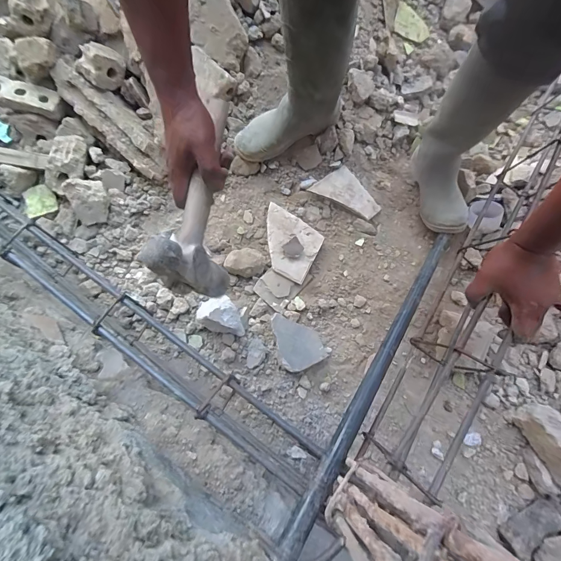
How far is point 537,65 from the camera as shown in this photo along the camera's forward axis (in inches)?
20.83

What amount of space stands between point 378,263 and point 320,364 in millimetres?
272

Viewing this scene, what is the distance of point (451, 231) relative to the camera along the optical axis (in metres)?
0.775

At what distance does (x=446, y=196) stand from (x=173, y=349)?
69.2 centimetres

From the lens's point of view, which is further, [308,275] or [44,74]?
[44,74]

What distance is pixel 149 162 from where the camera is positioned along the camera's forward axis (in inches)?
33.00

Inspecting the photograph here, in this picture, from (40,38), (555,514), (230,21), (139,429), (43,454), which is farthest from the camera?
(40,38)

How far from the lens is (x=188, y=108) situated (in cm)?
41.3

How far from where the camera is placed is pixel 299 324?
2.439ft

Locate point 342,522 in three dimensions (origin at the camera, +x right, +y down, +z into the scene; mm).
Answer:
(59, 228, 329)

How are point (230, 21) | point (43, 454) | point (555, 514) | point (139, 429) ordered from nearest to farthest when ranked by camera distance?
point (43, 454) → point (139, 429) → point (555, 514) → point (230, 21)

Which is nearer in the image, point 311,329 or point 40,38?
point 311,329

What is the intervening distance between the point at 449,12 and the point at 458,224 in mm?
620

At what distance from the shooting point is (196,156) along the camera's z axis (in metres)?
0.427

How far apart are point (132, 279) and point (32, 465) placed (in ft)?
2.025

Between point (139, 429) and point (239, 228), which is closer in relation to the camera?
point (139, 429)

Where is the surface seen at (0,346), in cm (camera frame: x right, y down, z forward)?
(-28.5, 6.7, 36.5)

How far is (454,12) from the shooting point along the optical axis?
898mm

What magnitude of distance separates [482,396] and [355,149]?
0.630 meters

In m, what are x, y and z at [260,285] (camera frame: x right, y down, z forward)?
(-0.045, 0.010, 0.773)

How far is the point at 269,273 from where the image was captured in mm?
777

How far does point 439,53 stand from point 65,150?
101.6cm

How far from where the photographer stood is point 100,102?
0.880 metres
